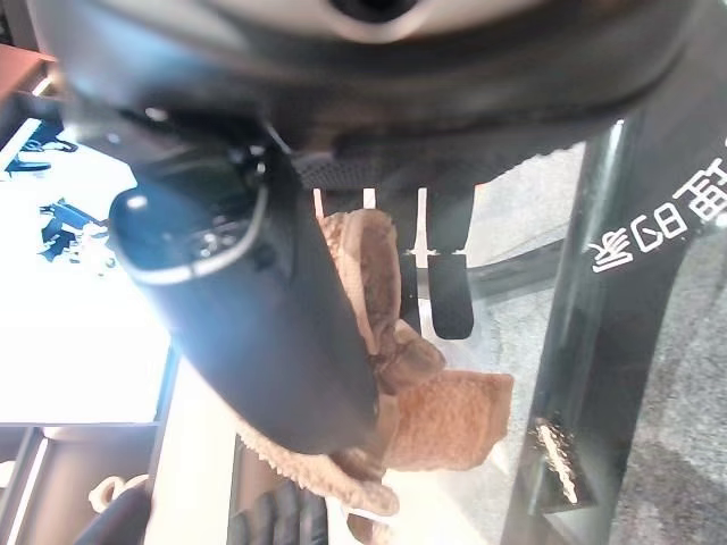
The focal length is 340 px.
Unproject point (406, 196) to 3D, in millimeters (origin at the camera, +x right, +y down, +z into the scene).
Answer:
(13, -26, 102)

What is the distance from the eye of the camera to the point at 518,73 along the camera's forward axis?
52 mm

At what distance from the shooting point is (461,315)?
122 millimetres

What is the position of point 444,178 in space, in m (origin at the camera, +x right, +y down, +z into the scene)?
(0.018, -0.023, 0.077)

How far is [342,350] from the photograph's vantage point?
0.09m

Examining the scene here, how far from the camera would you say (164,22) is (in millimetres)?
42

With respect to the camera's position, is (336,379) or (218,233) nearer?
(218,233)

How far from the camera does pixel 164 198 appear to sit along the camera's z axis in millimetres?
61

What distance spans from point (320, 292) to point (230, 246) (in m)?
0.02

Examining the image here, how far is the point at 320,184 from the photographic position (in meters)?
0.08

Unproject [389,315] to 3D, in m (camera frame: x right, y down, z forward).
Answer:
(0.008, 0.010, 0.105)

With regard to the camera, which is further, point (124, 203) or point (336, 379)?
point (336, 379)

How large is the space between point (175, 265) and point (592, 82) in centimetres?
7.5

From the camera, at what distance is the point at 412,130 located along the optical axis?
0.197 ft

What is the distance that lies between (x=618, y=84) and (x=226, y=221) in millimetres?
69

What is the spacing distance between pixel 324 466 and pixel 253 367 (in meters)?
0.05

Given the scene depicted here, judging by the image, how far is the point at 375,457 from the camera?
11.0cm

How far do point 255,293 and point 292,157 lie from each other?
2.8 centimetres

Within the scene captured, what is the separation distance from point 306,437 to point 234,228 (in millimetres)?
65

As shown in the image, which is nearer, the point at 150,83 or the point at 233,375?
the point at 150,83

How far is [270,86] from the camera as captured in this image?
53mm
